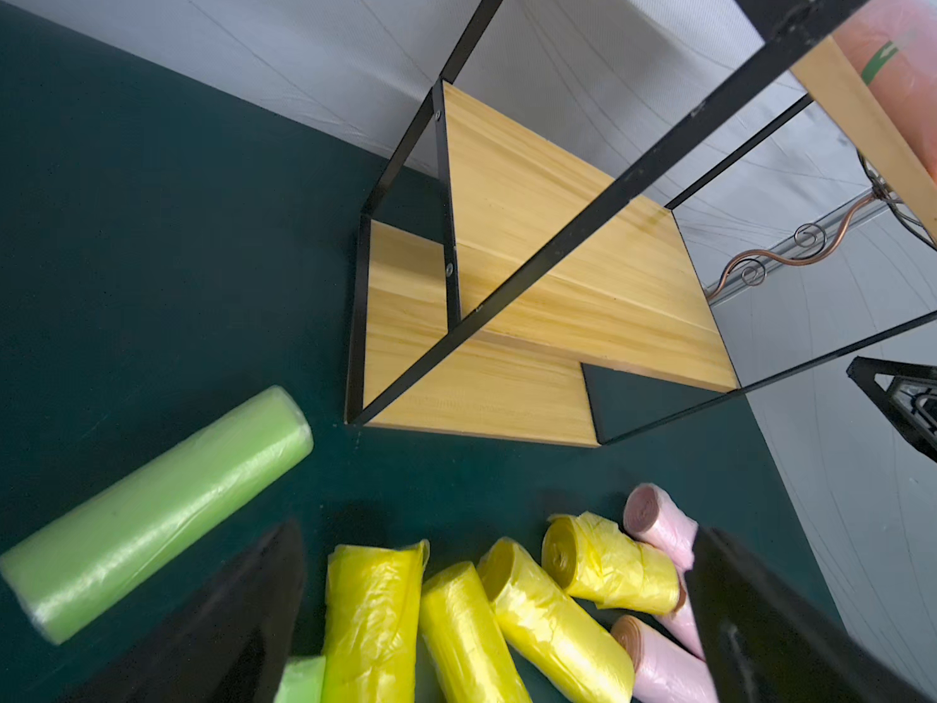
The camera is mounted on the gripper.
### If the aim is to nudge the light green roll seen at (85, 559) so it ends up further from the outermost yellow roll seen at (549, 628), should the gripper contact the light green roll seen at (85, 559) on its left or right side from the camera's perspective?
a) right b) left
a

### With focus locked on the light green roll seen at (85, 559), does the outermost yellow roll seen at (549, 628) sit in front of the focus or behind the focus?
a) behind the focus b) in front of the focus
a

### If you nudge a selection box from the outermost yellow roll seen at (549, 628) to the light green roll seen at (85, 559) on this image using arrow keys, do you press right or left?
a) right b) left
b

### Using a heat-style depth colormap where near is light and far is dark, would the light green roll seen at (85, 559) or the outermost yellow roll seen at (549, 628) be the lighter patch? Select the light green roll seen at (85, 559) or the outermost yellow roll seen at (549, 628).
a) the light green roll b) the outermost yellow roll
a

